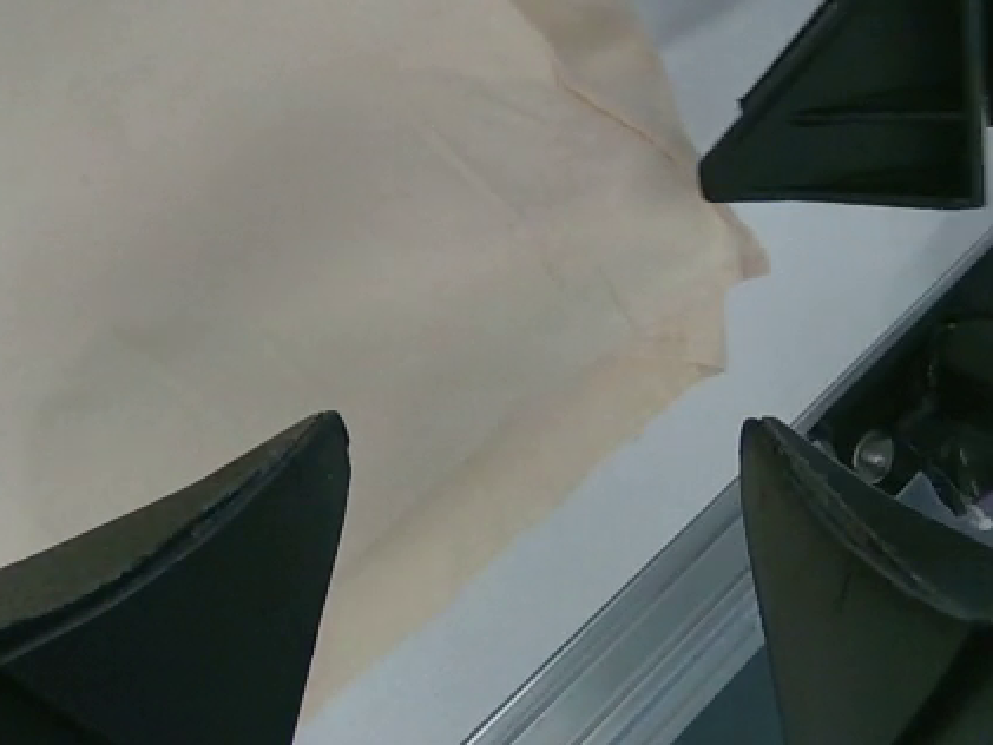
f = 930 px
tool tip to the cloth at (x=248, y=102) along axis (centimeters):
18.4
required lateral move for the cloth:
left
